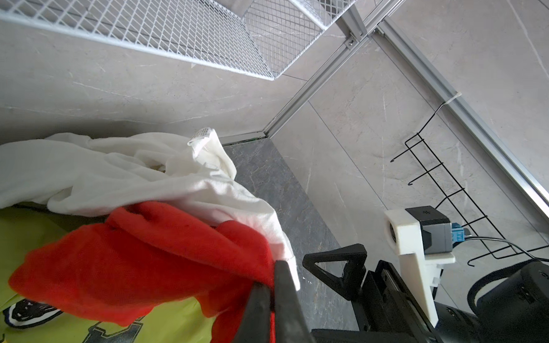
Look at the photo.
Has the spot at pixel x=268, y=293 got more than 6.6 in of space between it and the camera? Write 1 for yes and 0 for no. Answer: 0
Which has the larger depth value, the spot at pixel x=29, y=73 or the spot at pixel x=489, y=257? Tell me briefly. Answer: the spot at pixel x=489, y=257
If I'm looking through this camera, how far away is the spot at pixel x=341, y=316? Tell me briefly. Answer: About 21.9 in.
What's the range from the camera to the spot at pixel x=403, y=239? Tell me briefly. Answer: Maybe 7.4 in.
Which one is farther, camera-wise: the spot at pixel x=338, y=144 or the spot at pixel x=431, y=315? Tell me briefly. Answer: The spot at pixel x=338, y=144.
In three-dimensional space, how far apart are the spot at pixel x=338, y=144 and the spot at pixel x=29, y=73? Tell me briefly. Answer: Straight line: 27.0 in.
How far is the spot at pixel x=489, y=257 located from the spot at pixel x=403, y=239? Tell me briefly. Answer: They're about 23.7 in apart.
